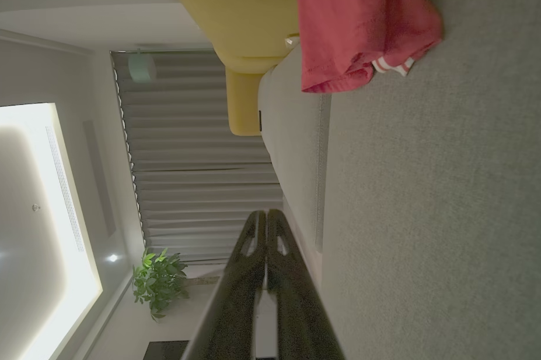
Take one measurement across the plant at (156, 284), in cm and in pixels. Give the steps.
Real size ≈ 59.8 cm
Endpoints: (134, 286), (184, 283)
Size in pixels = sqrt((184 - 134)^2 + (286 - 283)^2) = 50 px
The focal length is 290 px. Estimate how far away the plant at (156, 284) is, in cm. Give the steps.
Distance = focal length * real size / size in pixels = 290 * 59.8 / 50 = 346.8 cm
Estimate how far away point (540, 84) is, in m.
0.11
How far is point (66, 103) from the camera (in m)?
3.00
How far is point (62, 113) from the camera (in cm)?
293.8
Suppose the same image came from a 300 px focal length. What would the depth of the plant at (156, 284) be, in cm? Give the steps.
Distance = focal length * real size / size in pixels = 300 * 59.8 / 50 = 358.8 cm
